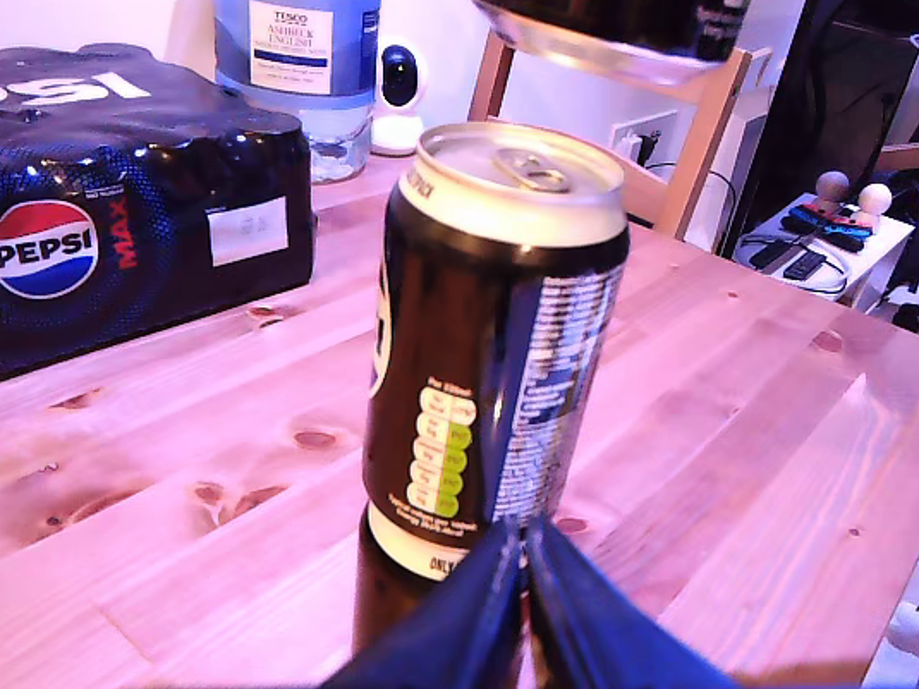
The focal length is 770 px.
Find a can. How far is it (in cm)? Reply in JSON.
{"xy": [505, 217], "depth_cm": 17.6}
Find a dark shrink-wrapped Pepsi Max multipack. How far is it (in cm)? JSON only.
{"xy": [119, 200], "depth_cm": 46.0}
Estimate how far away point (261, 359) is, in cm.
50.7
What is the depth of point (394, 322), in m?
0.203
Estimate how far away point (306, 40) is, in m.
0.690
